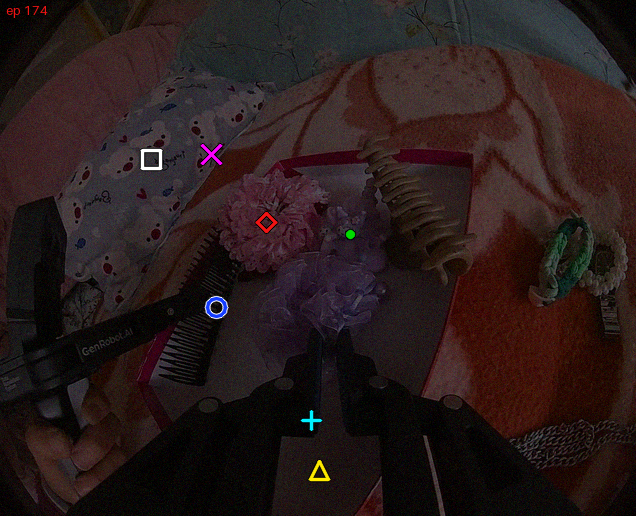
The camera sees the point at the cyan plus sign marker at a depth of seven centimetres.
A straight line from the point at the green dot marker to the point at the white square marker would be thirty-seven centimetres long.
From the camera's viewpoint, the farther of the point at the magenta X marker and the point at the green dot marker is the point at the magenta X marker.
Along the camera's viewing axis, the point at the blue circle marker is nineteen centimetres out.
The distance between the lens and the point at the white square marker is thirty centimetres.
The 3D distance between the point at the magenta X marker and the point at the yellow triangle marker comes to forty-nine centimetres.
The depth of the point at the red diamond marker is eighteen centimetres.
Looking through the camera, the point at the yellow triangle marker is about ten centimetres away.
